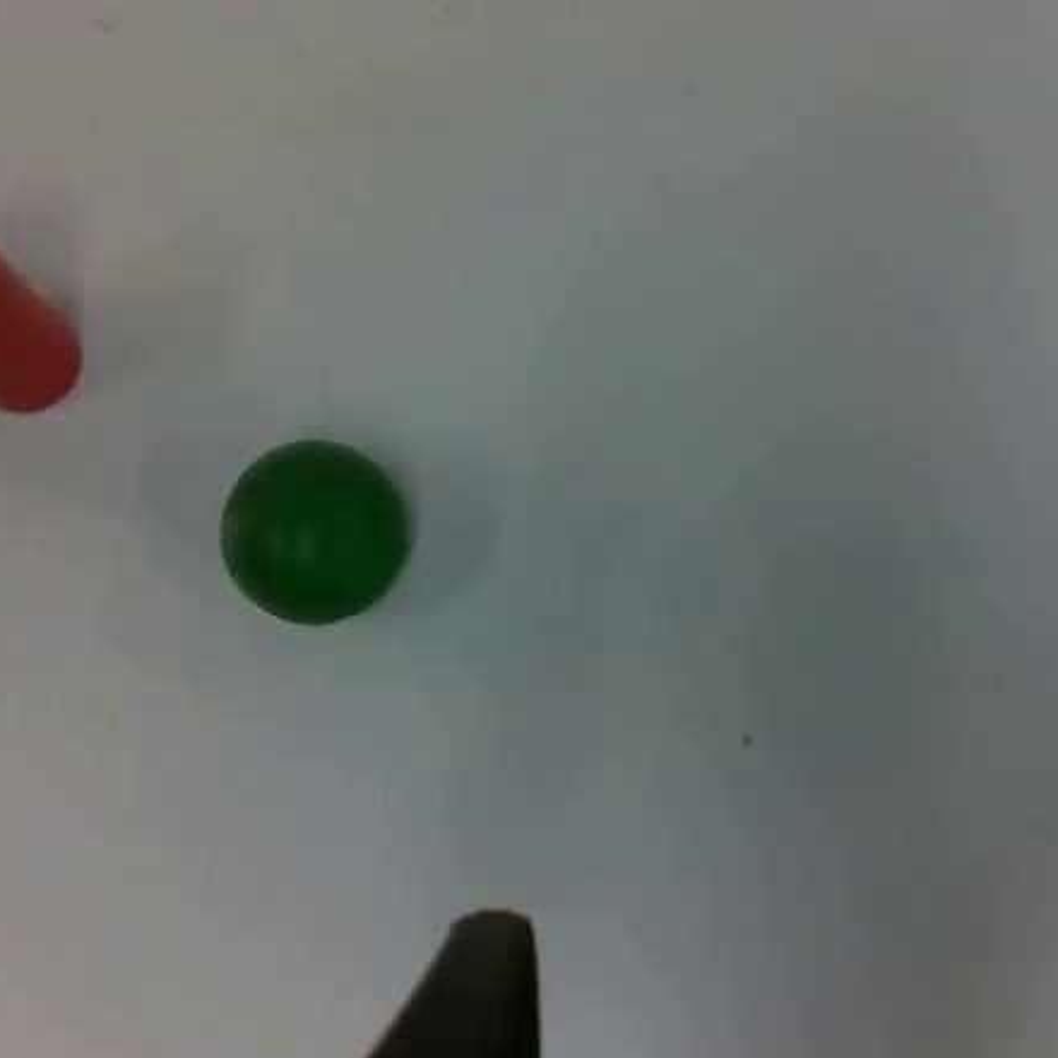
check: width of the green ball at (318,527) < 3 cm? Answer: no
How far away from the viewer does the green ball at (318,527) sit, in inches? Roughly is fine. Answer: approximately 13 in
